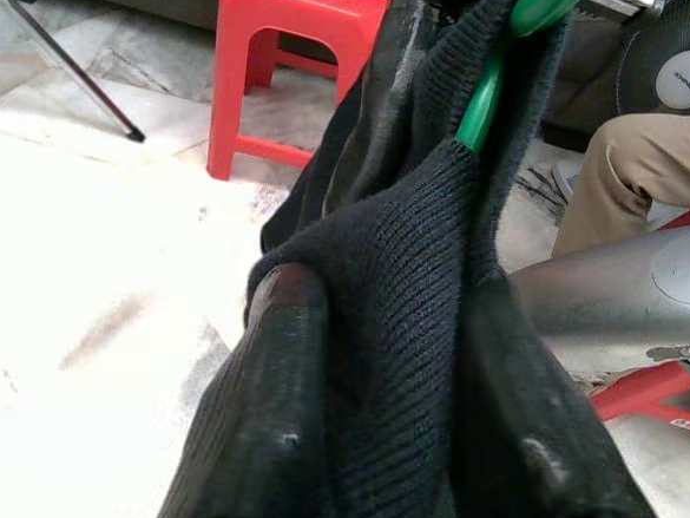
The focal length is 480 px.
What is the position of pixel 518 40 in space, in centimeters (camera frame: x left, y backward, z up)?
(-2.6, -6.9, 3.2)

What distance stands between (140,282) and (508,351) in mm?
952

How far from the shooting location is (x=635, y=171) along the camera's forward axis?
725 mm

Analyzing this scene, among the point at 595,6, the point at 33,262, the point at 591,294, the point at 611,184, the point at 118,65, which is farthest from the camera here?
the point at 118,65

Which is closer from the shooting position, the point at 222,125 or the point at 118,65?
the point at 222,125

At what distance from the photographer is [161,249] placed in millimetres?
960

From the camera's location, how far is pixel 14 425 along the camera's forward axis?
75.4 cm

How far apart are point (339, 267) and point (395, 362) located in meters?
0.020

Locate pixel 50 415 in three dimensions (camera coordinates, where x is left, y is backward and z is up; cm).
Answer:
(48.4, -77.0, -25.7)

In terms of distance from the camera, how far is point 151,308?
893 mm

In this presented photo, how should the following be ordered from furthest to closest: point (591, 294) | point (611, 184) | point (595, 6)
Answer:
point (611, 184) → point (591, 294) → point (595, 6)

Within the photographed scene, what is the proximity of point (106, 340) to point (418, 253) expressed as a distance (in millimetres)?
908

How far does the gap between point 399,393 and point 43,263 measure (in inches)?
40.23

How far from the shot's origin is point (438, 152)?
0.072 meters

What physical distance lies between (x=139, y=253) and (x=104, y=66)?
578 mm

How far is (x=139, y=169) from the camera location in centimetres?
105.1

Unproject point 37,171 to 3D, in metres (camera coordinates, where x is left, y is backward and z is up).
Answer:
(0.658, -1.001, 0.187)

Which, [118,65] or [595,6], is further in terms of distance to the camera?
[118,65]

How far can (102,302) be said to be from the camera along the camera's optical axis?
2.891 ft

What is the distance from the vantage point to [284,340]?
2.53 inches

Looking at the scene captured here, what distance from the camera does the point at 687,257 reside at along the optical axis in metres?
0.298

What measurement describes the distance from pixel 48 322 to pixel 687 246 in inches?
36.87

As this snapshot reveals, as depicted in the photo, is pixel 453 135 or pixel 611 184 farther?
pixel 611 184
